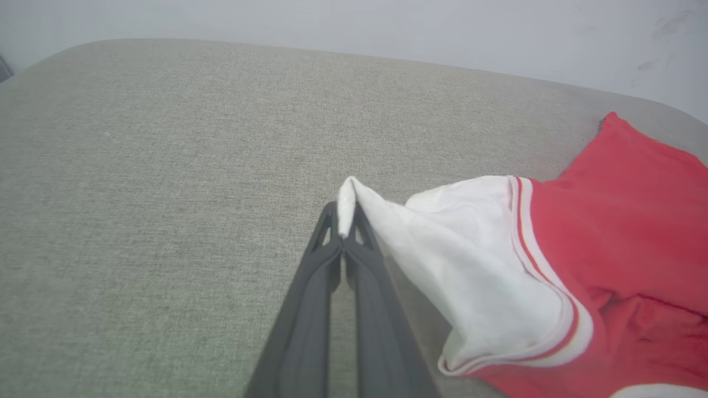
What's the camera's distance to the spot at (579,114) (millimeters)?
about 339 mm
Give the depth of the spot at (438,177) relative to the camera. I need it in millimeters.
about 218 mm
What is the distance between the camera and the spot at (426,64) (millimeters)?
about 394 mm
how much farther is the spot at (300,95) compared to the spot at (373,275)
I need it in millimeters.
about 206 mm
